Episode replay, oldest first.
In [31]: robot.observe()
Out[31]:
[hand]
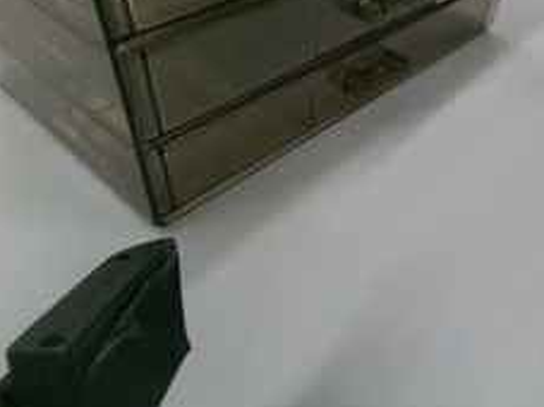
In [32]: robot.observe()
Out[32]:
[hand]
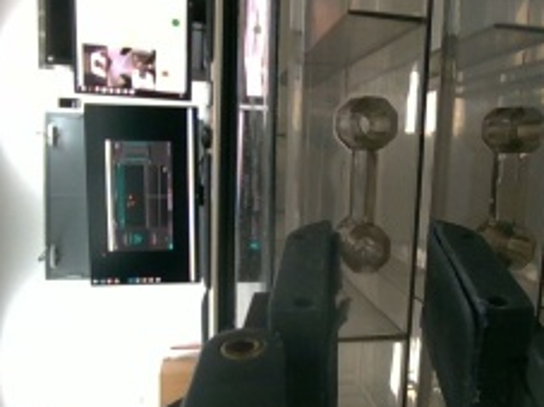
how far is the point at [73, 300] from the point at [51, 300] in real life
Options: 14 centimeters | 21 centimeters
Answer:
14 centimeters
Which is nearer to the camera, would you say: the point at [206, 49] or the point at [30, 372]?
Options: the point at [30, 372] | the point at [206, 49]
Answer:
the point at [206, 49]
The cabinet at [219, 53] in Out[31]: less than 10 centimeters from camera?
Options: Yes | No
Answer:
No
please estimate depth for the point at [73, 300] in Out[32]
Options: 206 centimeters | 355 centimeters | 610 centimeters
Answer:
355 centimeters
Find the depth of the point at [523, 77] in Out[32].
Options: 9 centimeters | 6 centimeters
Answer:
9 centimeters
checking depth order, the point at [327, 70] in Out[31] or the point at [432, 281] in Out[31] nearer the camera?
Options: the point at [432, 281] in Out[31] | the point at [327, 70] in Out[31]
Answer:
the point at [432, 281] in Out[31]
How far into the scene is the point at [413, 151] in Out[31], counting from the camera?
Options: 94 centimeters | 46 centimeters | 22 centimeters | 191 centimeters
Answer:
22 centimeters
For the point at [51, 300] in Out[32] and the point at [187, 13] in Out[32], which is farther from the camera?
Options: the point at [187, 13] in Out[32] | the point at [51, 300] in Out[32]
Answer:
the point at [51, 300] in Out[32]
